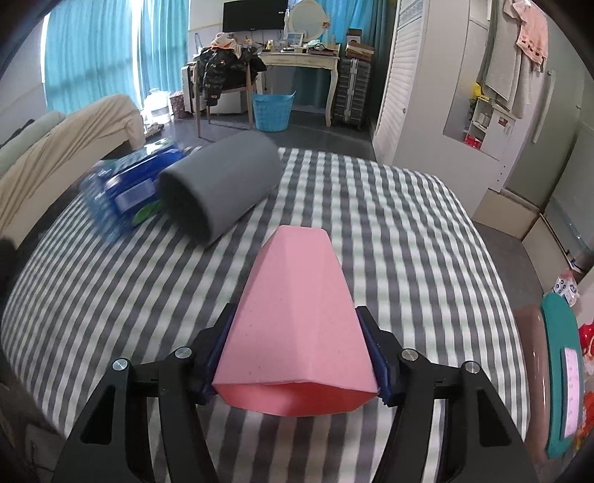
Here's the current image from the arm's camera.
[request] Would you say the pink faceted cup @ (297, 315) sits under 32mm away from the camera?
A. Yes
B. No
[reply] B. No
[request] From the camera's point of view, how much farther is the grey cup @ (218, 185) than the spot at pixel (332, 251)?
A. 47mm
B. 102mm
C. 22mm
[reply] C. 22mm
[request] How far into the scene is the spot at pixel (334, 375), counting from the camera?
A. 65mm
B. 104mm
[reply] A. 65mm
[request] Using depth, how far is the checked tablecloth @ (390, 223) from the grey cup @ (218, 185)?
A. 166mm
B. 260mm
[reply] A. 166mm
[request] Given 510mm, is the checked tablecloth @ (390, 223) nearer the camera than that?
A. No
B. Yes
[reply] B. Yes
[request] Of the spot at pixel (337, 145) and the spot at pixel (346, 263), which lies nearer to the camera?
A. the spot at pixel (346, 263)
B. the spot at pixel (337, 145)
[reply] A. the spot at pixel (346, 263)
